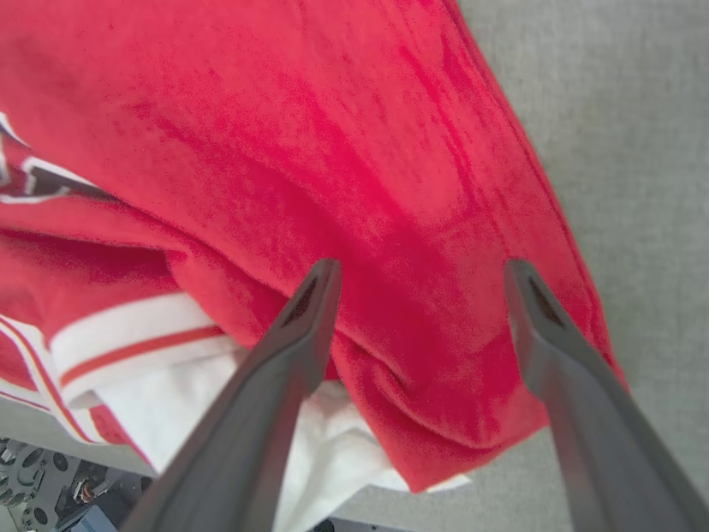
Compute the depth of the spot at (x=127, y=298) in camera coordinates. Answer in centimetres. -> 12.7
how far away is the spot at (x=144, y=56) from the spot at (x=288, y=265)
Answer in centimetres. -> 8.4
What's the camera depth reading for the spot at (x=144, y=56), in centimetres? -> 14.0
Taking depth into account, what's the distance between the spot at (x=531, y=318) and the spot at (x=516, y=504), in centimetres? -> 11.8
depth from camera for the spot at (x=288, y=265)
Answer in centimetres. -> 12.4
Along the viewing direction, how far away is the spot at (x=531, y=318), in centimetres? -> 7.9
